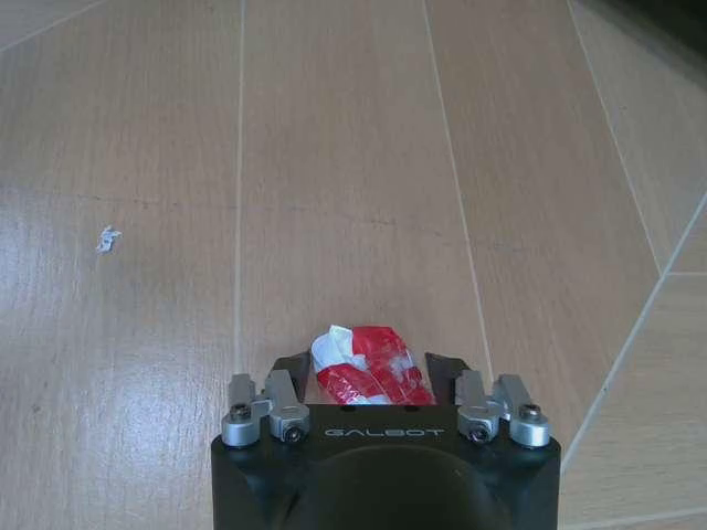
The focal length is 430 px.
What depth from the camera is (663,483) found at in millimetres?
239

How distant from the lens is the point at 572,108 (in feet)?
1.073

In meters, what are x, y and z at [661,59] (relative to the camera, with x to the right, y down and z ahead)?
(0.269, -0.180, 0.369)

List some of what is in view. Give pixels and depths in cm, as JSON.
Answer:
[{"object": "floor", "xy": [333, 166], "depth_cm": 26.8}, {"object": "red-and-white wrapper", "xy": [367, 366], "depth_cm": 21.7}]

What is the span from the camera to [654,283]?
0.936ft

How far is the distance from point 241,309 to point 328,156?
4.34 inches

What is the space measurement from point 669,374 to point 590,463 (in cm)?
8.3

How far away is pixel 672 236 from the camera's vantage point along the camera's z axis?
11.91 inches

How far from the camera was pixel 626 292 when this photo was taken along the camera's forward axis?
27.8cm

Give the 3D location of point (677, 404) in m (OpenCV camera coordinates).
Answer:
(0.199, 0.082, 0.258)

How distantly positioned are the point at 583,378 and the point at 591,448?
0.039 meters

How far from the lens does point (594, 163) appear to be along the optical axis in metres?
0.312

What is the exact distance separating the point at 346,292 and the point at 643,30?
370mm

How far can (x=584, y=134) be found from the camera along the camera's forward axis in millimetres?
320

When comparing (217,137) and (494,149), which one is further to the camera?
(494,149)

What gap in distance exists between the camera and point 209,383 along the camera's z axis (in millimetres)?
211

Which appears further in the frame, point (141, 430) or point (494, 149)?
point (494, 149)

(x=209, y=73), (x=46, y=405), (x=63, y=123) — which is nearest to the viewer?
(x=46, y=405)
